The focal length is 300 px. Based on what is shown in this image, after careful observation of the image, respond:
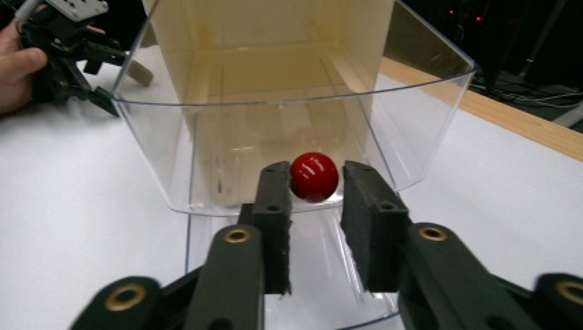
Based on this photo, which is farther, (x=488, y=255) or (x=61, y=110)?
(x=61, y=110)

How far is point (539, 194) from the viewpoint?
264 millimetres

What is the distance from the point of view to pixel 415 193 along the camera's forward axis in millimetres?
267

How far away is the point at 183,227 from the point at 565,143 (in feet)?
1.367

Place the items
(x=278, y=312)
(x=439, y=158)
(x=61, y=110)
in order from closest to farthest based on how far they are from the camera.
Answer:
(x=278, y=312) → (x=439, y=158) → (x=61, y=110)

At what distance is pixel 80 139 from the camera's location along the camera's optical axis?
0.336m

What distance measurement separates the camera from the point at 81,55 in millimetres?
372

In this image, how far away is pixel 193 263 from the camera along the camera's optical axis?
0.220 m

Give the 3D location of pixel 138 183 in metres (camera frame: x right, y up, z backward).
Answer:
(-0.144, -0.018, -0.281)

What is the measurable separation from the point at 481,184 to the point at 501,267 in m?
0.086

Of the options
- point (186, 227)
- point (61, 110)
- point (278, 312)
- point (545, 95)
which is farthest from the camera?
point (545, 95)

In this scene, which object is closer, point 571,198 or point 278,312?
point 278,312

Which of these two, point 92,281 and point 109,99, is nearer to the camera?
point 92,281

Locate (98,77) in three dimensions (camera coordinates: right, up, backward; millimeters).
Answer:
(-293, 132, -452)

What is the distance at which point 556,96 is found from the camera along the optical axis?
164.8 cm

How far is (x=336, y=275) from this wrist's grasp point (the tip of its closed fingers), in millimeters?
124

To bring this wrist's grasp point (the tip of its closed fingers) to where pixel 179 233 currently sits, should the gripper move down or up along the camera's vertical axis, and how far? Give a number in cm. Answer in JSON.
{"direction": "down", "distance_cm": 4.8}

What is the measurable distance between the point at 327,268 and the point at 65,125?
35.2 centimetres

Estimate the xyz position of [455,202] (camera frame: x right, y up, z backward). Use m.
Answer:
(0.143, -0.033, -0.258)

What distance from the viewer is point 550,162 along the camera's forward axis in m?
0.295

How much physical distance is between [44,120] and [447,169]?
46.6 centimetres

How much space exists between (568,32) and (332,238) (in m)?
2.151

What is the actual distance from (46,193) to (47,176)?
25mm

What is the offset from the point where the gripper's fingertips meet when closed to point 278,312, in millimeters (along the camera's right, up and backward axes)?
(-17, -89, -80)

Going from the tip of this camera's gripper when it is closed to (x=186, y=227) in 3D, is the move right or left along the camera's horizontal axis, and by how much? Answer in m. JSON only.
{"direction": "left", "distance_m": 0.094}

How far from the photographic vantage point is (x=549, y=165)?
29.3 cm

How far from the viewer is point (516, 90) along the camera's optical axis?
1.704 meters
